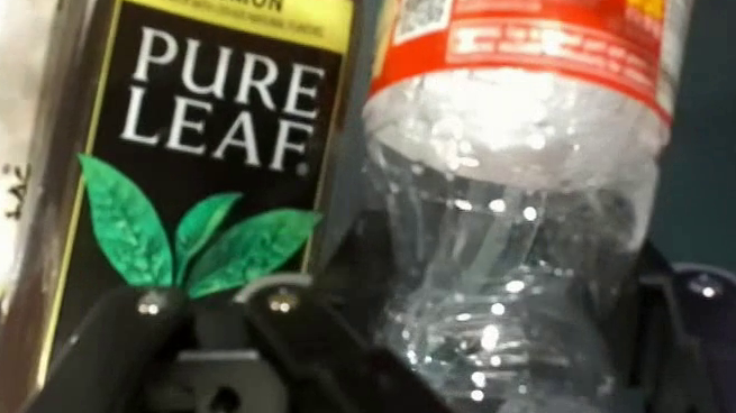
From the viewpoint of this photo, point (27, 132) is 17 centimeters away.
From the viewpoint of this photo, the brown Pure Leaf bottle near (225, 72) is 17 centimeters away.
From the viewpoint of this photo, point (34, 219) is 17 centimeters away.
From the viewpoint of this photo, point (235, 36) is 17 centimeters away.
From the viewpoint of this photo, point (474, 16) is 14 centimeters away.
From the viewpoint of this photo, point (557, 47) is 14 centimeters away.
